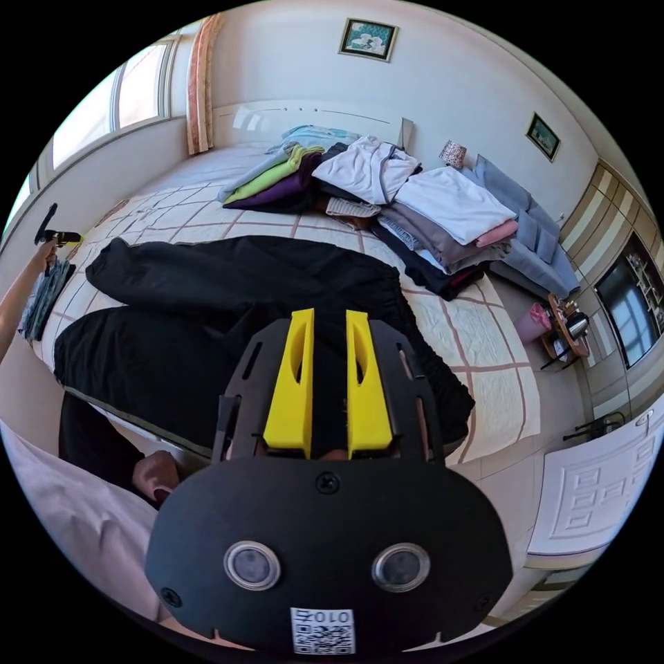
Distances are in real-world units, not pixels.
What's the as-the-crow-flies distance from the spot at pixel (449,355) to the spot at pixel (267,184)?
approximately 25.3 inches
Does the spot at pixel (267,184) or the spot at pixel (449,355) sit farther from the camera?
the spot at pixel (267,184)
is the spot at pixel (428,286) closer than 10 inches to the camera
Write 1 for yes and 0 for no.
0
